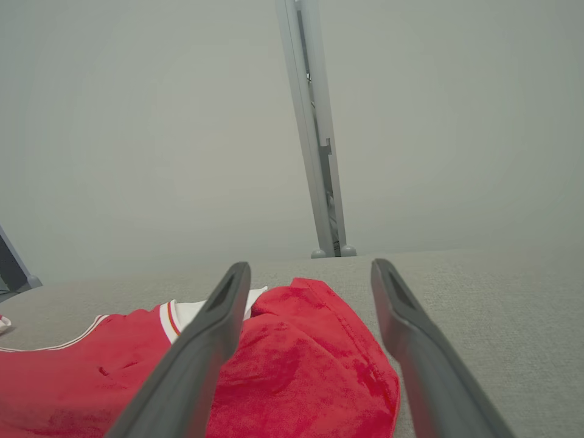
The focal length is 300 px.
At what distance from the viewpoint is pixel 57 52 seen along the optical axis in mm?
684

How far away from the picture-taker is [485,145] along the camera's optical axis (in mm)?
575

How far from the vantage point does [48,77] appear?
27.92 inches

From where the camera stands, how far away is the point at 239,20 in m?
0.592

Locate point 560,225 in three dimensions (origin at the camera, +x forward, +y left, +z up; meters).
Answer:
(0.593, -0.563, -0.012)

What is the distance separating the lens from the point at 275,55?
0.600 metres

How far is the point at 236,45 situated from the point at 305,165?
26.2 cm

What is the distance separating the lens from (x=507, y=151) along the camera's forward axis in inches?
22.44

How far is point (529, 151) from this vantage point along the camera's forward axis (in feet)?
1.840

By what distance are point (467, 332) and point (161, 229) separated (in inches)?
29.35

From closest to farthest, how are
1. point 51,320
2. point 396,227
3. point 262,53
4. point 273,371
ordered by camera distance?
point 273,371 < point 51,320 < point 262,53 < point 396,227

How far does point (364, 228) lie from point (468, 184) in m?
0.233

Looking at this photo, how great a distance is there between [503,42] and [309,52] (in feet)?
1.110

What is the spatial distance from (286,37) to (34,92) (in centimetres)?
60.4

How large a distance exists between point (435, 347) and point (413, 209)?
631 millimetres

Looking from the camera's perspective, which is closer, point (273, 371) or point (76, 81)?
point (273, 371)

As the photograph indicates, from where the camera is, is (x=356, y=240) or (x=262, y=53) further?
(x=356, y=240)

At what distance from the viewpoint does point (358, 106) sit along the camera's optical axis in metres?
0.604

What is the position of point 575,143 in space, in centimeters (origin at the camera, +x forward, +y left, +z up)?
(53.8, -53.1, 14.3)

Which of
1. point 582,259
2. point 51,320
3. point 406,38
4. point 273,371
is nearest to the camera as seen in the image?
point 273,371

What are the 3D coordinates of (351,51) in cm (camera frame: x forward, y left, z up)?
(57.4, -11.1, 30.9)

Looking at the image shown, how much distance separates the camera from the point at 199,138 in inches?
27.17
